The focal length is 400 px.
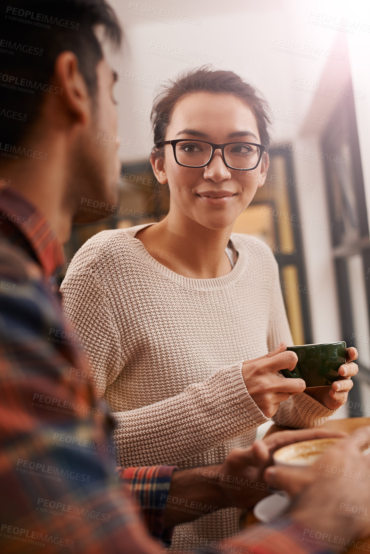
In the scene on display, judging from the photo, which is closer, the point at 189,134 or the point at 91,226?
the point at 189,134

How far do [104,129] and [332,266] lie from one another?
3.11 metres

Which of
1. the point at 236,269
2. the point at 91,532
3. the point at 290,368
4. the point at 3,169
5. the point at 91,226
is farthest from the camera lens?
the point at 91,226

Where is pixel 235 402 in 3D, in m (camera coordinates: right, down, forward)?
(0.07, 0.18, 0.57)

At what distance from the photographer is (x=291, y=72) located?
225 cm

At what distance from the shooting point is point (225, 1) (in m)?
1.15

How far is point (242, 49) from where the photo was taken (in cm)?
142

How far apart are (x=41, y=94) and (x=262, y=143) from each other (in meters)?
0.51

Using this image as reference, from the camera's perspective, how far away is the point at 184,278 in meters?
0.76

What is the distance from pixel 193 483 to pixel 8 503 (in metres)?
0.36

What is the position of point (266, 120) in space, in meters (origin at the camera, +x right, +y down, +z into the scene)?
(0.16, -0.32, 0.80)

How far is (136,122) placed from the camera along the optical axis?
1.10 meters

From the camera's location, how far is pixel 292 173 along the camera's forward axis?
348 centimetres

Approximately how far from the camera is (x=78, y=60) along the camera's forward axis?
0.39 metres

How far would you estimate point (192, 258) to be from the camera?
0.80m

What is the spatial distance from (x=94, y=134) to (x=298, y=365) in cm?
42

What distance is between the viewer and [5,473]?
0.24 metres

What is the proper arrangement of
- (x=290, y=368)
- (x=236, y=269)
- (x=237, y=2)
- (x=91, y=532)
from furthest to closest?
(x=237, y=2), (x=236, y=269), (x=290, y=368), (x=91, y=532)

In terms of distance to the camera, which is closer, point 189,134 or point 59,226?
point 59,226

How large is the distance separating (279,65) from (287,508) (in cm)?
251

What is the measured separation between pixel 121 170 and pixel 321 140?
1.79 metres

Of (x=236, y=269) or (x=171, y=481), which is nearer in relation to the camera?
(x=171, y=481)

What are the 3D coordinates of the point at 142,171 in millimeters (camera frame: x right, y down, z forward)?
(-120, -298, 1117)
